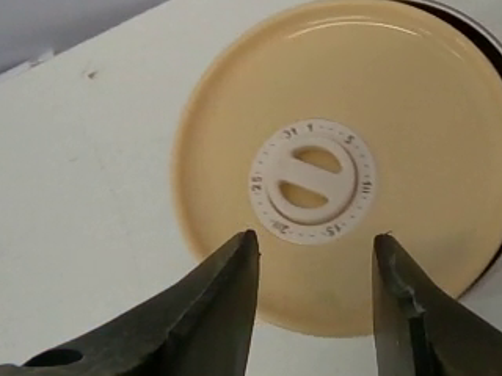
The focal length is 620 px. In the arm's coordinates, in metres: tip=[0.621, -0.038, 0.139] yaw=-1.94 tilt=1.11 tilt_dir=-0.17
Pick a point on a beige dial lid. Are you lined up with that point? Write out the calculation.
Beige dial lid: pixel (350, 121)
Going straight down, the gripper lands at: (433, 269)
Offset right in the image ≈ -0.010 m
Offset up in the image ≈ 0.047 m
Image right, in the arm's axes = (cos(yaw), sin(yaw)) = (cos(-1.94), sin(-1.94)) = (-0.361, -0.933)
Image up, in the arm's axes = (-sin(yaw), cos(yaw)) = (0.933, -0.361)
Move = offset right × image right + offset up × image up = -0.010 × (-0.361, -0.933) + 0.047 × (0.933, -0.361) = (0.047, -0.008) m
New position = tip + move = (0.621, -0.038) + (0.047, -0.008) = (0.668, -0.046) m
Distance to move = √(0.047² + (-0.008)²) = 0.048 m
Lined up (within 0.02 m)? 0.048 ≥ 0.02, so no
